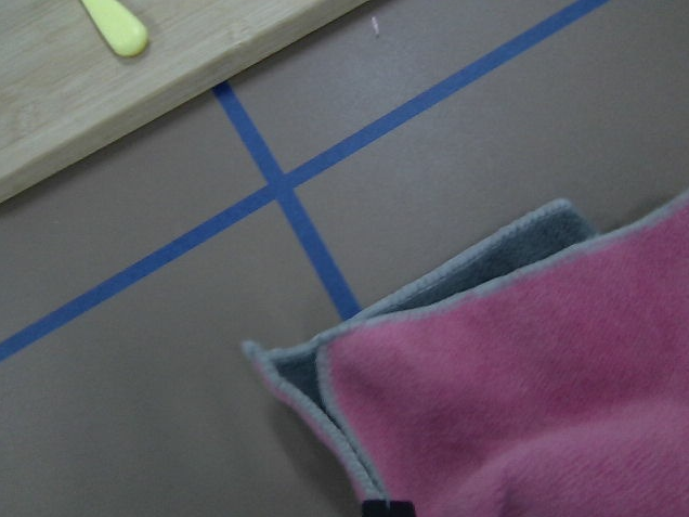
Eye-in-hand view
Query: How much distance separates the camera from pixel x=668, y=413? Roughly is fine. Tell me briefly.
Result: 19 centimetres from the camera.
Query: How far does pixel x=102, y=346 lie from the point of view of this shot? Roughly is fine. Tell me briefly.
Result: The camera is 25 centimetres from pixel x=102, y=346.
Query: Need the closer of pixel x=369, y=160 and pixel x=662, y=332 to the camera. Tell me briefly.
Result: Pixel x=662, y=332 is nearer.
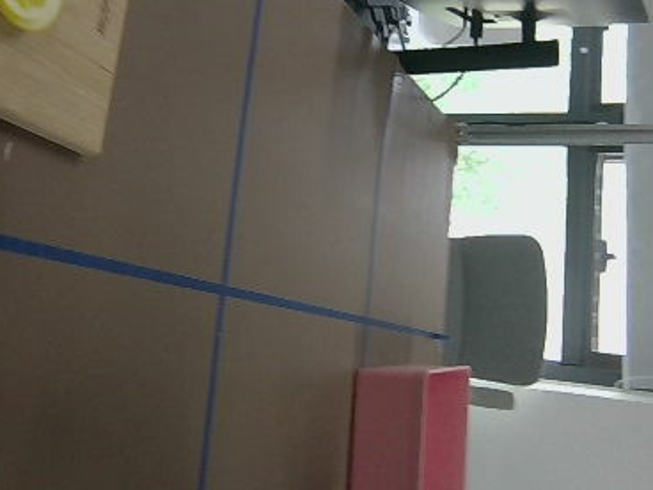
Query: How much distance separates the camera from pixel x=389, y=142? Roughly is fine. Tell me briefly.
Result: 104 centimetres from the camera.
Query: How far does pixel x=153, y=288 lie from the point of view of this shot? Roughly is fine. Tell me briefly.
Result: The camera is 66 centimetres from pixel x=153, y=288.
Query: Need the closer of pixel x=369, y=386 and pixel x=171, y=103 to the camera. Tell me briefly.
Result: Pixel x=171, y=103 is nearer.
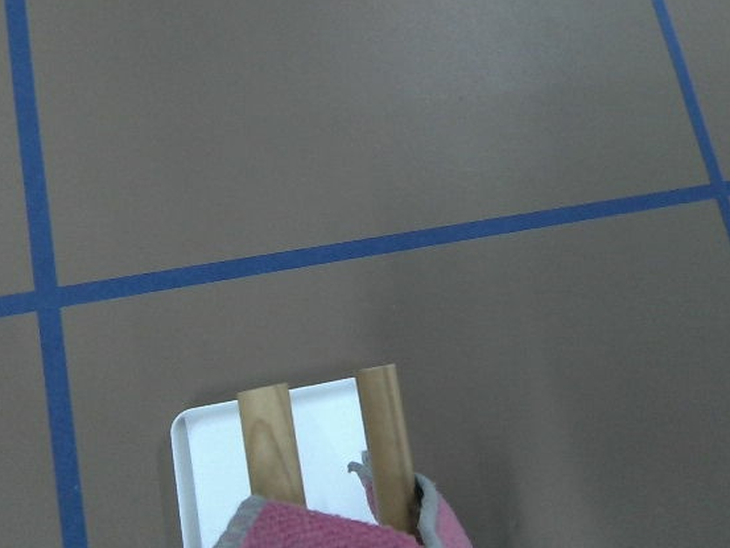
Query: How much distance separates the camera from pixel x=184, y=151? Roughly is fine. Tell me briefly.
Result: 33 centimetres from the camera.
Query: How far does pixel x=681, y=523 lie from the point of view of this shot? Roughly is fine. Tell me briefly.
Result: The camera is 34 centimetres from pixel x=681, y=523.
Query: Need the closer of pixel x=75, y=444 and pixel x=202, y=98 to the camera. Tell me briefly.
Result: Pixel x=75, y=444 is nearer.
